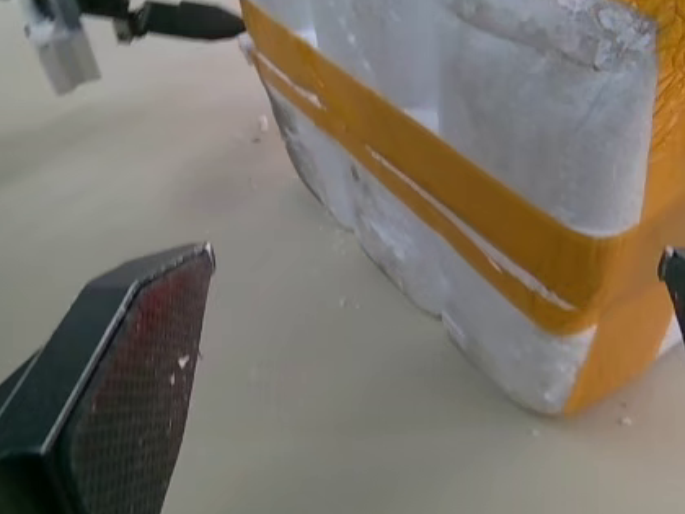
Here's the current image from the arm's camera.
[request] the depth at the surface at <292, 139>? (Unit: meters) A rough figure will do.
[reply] 0.37 m, roughly.
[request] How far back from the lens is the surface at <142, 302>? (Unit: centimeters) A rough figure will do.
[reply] I'd estimate 8 cm.
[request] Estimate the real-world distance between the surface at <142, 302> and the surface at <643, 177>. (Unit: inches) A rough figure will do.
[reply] 5 in
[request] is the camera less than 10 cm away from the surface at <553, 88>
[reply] no
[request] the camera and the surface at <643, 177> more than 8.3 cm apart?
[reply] yes
